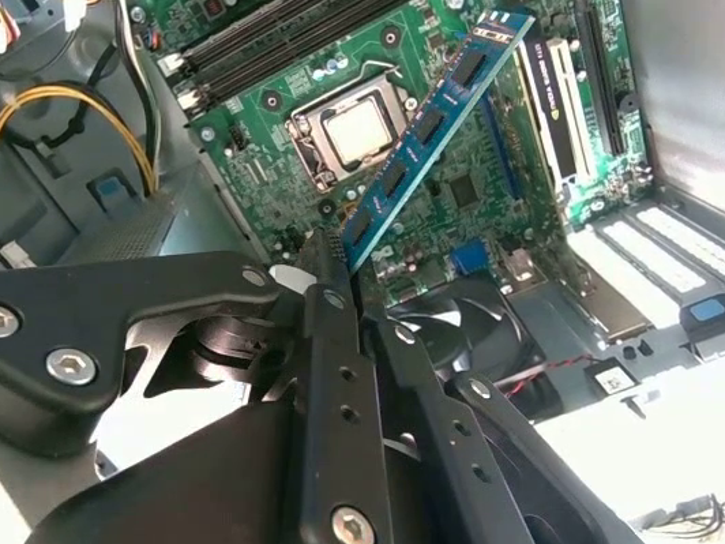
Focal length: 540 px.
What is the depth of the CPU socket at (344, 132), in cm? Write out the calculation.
Physical size ≈ 6.9 cm
Endpoints: (300, 156), (405, 100)
Apparent size = √((405 - 300)² + (156 - 100)²) = 119 px
Depth = focal length · physical size / apparent size = 540 · 6.9 / 119 = 31.3 cm
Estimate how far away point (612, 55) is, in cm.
30.2
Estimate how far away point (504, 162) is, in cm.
32.5
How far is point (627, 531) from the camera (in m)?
0.09
